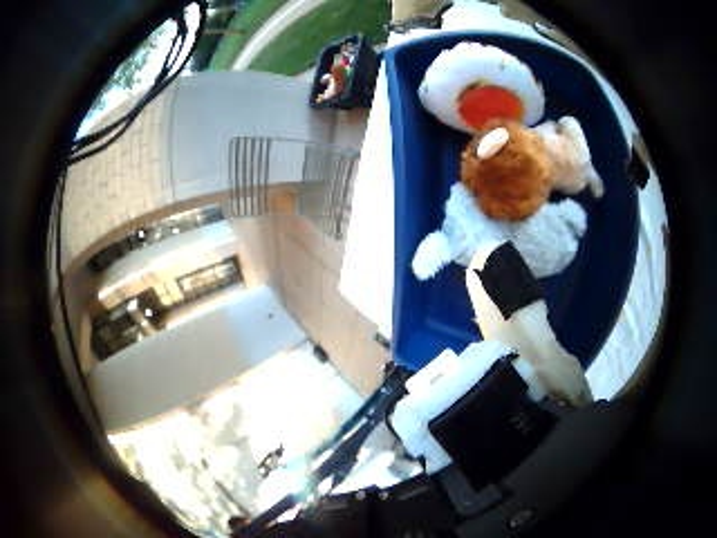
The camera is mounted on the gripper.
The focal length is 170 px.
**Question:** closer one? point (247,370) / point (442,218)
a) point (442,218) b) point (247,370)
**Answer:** a)

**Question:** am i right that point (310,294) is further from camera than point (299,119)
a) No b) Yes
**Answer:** b)

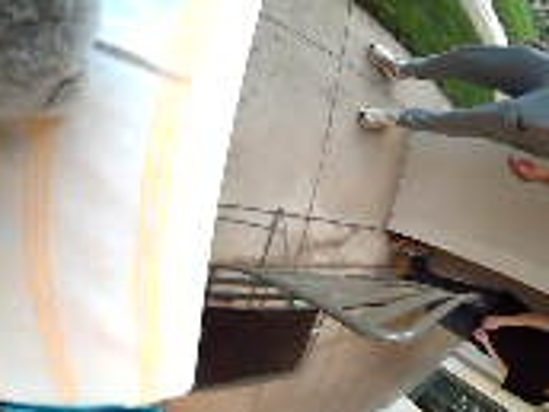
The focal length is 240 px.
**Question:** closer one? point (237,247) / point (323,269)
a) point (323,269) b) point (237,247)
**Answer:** b)

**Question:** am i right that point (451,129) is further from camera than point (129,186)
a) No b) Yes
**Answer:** b)

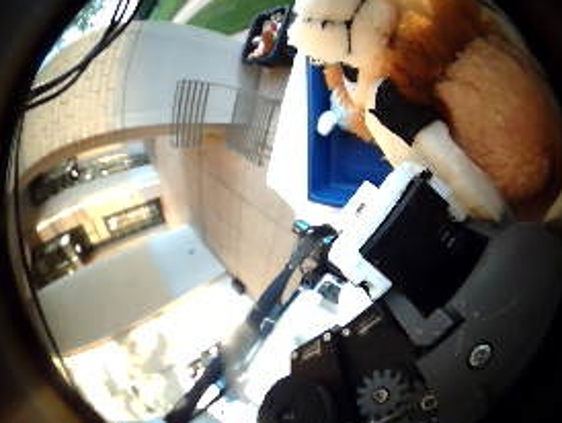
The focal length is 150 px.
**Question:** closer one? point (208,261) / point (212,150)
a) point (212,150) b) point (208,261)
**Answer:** a)

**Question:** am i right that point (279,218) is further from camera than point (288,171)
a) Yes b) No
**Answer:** a)

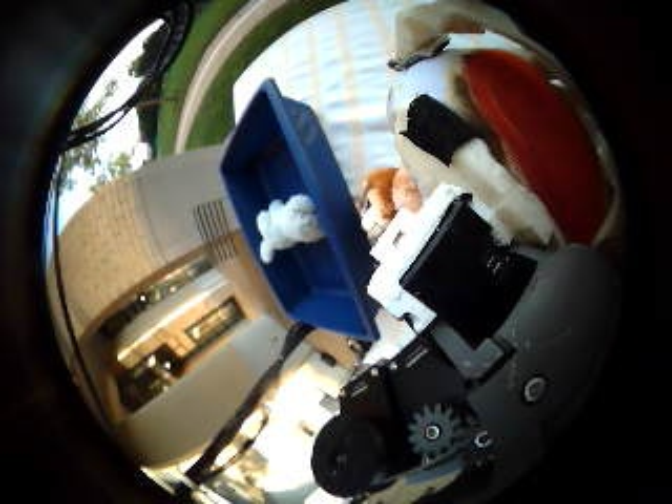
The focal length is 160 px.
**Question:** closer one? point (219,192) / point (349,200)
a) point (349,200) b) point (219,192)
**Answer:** a)

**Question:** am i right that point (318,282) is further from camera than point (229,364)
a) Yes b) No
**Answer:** b)

